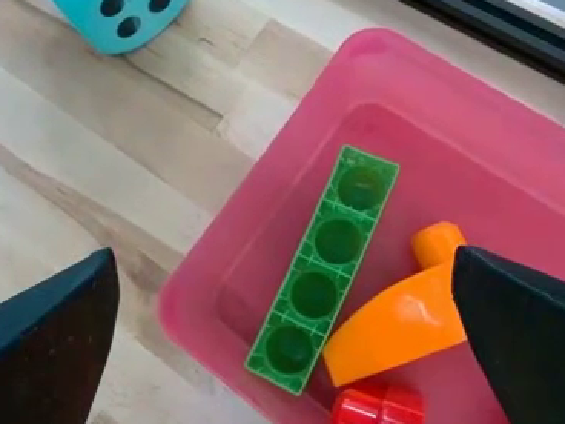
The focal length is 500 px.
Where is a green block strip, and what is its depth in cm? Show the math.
Location: (321, 280)
Edge pixels: (272, 381), (374, 155)
Apparent span = √((374 - 272)² + (381 - 155)²) = 248 px
Actual span ≈ 12.6 cm
Depth = focal length · actual span / apparent span = 500 · 12.6 / 248 = 25.4 cm
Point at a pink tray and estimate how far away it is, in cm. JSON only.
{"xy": [270, 195], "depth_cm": 30.9}
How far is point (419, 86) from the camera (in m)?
0.284
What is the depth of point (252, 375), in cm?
28.5
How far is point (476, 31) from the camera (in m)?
0.309
